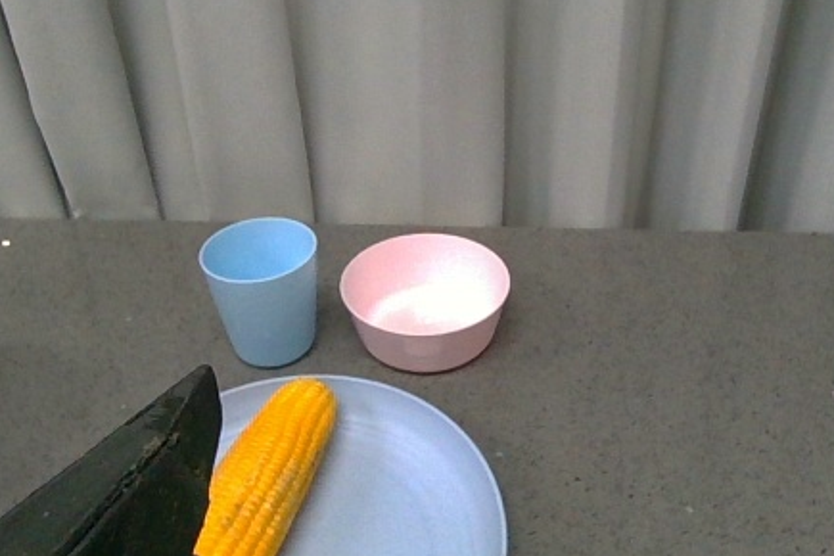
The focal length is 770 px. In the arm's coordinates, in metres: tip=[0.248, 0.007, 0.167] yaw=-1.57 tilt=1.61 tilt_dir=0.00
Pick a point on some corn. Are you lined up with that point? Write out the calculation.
Corn: pixel (255, 510)
Going straight down, the gripper lands: below the picture
Error right in the picture ~ -0.113 m
Error up in the picture ~ 0.184 m
Picture right, in the arm's axes = (cos(yaw), sin(yaw)) = (cos(-1.57), sin(-1.57)) = (0.001, -1.000)
Picture up, in the arm's axes = (-sin(yaw), cos(yaw)) = (1.000, 0.001)
Move = error right * picture right + error up * picture up = -0.113 * (0.001, -1.000) + 0.184 * (1.000, 0.001) = (0.184, 0.113) m
Goal = tip + move = (0.248, 0.007) + (0.184, 0.113) = (0.432, 0.120) m
Length of the move = sqrt(0.184**2 + 0.113**2) = 0.216 m
Lined up (within 0.02 m)? 0.216 >= 0.02, so no
